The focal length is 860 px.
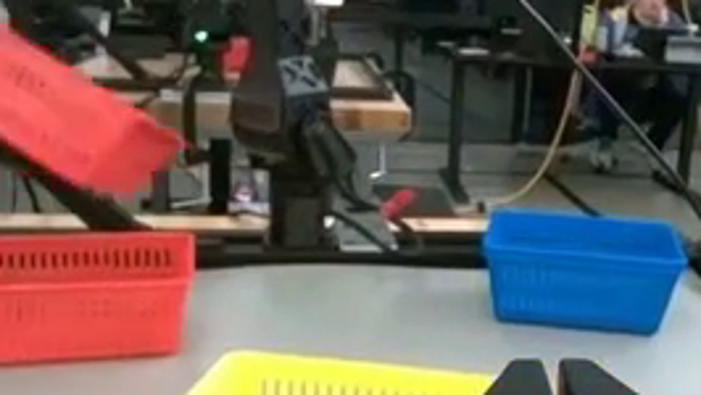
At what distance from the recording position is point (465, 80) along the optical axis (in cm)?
416.6

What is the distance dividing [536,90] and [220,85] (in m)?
2.795

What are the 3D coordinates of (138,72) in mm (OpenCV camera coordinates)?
(-421, -252, 1862)

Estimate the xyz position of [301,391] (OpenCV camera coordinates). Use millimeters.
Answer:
(-24, 99, 443)

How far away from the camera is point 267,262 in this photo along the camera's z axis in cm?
75.0

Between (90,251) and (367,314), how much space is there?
20.0cm

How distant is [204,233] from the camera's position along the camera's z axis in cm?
79.2

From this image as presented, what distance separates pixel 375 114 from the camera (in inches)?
65.73

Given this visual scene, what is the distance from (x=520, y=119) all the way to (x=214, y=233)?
11.976 ft

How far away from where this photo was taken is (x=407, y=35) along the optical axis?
13.485 ft

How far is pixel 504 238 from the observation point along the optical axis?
672 mm

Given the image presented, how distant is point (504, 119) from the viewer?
14.065ft

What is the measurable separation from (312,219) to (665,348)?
1.051 feet

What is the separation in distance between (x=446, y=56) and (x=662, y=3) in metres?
1.038

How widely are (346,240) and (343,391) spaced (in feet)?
1.126

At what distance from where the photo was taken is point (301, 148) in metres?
0.724

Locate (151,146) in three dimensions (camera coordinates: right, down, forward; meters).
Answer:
(-0.124, -0.032, 0.581)

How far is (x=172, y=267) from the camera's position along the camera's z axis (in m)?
0.614
